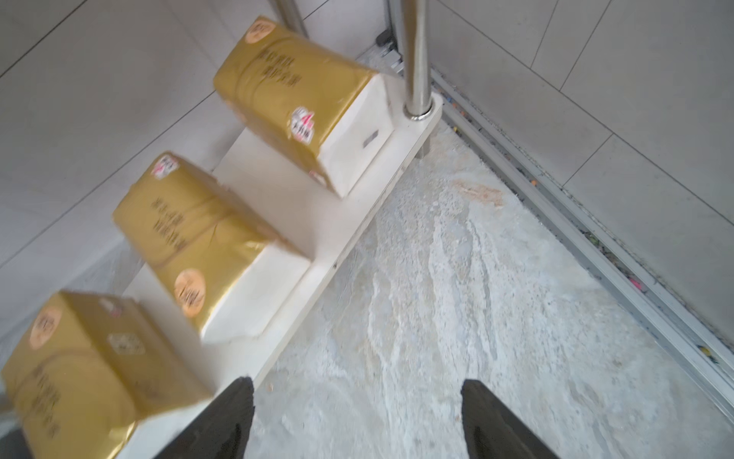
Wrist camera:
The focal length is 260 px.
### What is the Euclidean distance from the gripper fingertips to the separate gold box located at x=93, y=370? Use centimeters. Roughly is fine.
23 centimeters

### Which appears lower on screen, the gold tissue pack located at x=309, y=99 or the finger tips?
The finger tips

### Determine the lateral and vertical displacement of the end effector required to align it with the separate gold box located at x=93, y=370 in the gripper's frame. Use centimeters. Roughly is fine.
Left 20 centimeters, down 8 centimeters

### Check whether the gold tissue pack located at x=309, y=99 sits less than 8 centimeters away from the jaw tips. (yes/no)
No

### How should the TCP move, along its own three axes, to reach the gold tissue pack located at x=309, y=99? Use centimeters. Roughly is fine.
Left 4 centimeters, up 9 centimeters, forward 15 centimeters

